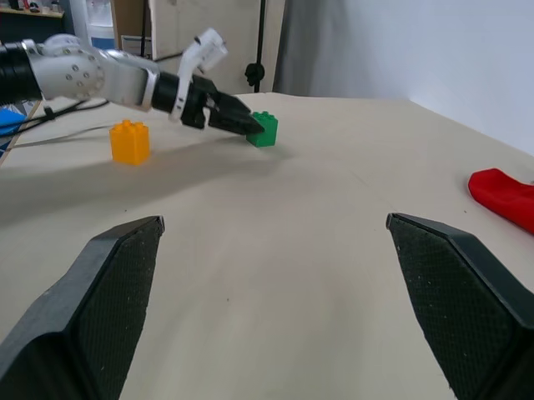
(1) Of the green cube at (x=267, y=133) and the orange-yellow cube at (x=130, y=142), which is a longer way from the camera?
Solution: The green cube
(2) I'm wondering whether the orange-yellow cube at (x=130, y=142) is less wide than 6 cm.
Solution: Yes
